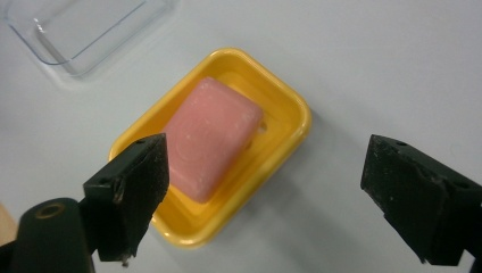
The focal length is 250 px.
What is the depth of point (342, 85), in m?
0.213
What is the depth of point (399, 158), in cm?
7.7
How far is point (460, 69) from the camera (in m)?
0.212
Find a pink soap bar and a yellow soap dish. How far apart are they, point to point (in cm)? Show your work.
Pink soap bar: at (212, 127), depth: about 16.5 cm
Yellow soap dish: at (188, 221), depth: about 17.1 cm
Difference in the image plane: about 6.7 cm
Depth difference = 17.1 - 16.5 = 0.6 cm
Distance = sqrt(difference in the image plane^2 + depth difference^2) = sqrt(6.7^2 + 0.6^2) = 6.7 cm
